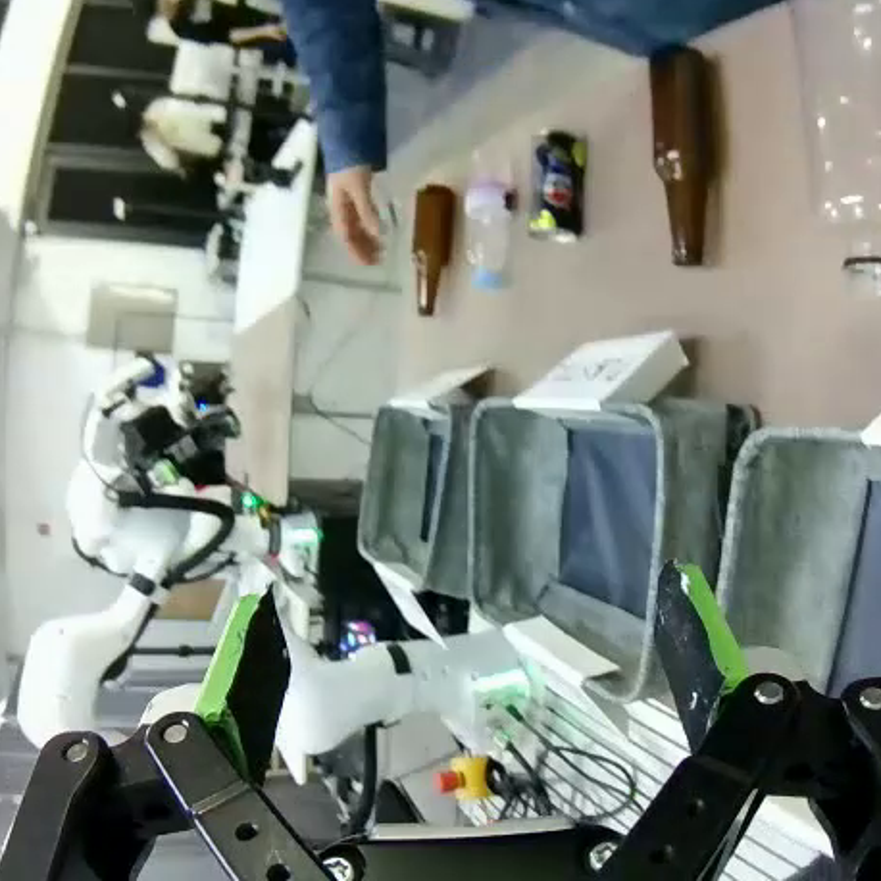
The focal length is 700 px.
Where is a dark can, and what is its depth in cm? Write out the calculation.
Location: (558, 202)
Edge pixels: (532, 185), (582, 187)
Apparent size = √((582 − 532)² + (187 − 185)²) = 50 px
Actual size ≈ 5.3 cm
Distance = focal length × actual size ÷ apparent size = 700 × 5.3 ÷ 50 = 74.2 cm
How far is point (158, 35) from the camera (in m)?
5.212
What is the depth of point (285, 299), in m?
1.991
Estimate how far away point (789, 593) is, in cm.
41.2
